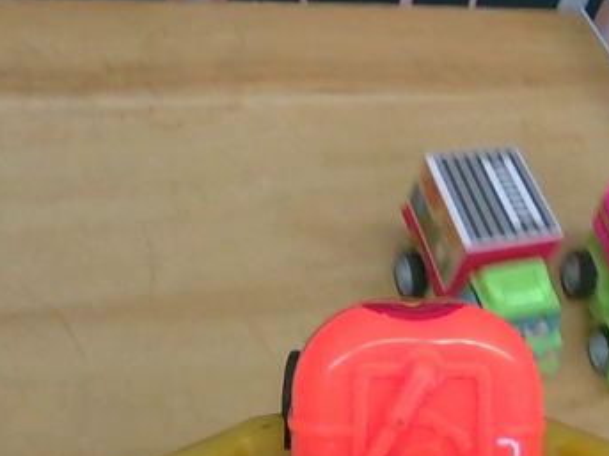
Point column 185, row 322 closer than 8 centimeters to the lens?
No.
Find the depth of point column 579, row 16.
28.0 centimeters.
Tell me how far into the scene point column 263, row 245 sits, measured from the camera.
19.2 centimeters.
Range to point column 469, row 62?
25.2 centimeters.
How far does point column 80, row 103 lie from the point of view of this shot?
21.6 centimeters.
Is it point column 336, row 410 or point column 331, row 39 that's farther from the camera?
Point column 331, row 39.
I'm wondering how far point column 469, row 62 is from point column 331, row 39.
5.2 centimeters.
